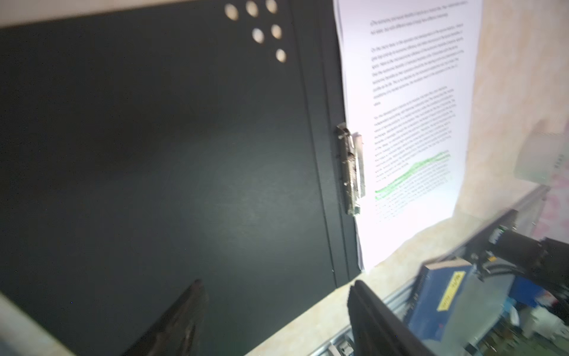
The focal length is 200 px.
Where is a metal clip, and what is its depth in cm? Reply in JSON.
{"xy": [350, 141], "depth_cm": 20.2}
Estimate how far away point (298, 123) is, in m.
0.175
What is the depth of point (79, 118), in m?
0.114
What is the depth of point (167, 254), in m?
0.159
